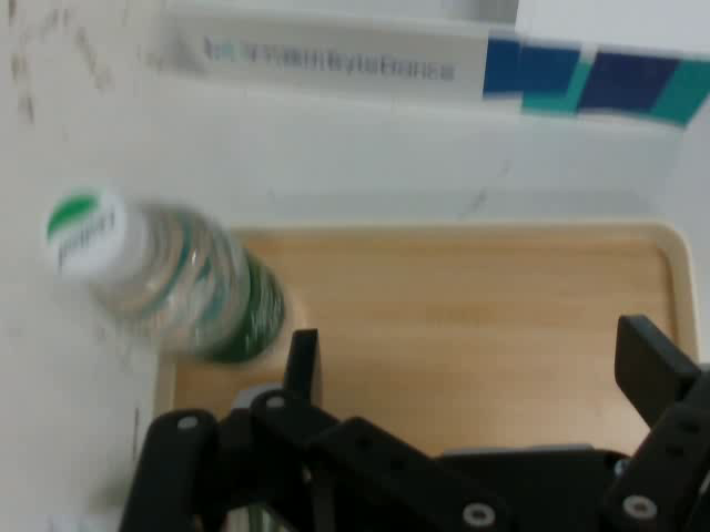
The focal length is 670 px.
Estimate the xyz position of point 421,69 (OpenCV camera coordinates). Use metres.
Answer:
(0.039, -0.116, 0.398)

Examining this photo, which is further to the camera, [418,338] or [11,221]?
[11,221]

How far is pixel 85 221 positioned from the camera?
23.0cm

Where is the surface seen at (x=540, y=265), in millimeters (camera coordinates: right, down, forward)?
(111, 0, 402)

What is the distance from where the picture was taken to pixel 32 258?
45.1 cm

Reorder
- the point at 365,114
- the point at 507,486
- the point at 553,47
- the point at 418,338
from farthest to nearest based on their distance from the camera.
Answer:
1. the point at 365,114
2. the point at 418,338
3. the point at 553,47
4. the point at 507,486

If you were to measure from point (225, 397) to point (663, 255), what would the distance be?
0.272 meters

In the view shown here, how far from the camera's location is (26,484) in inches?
16.34

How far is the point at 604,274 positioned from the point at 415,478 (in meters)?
0.326

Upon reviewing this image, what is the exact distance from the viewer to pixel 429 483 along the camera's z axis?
100mm

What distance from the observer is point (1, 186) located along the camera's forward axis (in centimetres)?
46.6

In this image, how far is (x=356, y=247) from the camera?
1.377 ft

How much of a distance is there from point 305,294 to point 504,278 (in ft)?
0.399

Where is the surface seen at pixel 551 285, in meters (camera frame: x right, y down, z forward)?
(0.116, 0.012, 0.399)

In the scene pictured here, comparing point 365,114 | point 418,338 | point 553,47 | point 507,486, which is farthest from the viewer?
point 365,114

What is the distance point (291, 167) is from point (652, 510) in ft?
1.228

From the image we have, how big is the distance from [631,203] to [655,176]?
0.022 metres

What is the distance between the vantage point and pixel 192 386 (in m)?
0.411

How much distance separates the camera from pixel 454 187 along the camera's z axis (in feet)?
1.398

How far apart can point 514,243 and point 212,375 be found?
201mm

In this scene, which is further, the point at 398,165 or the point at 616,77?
the point at 398,165

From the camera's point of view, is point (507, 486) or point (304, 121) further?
point (304, 121)

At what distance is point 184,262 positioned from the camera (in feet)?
0.870
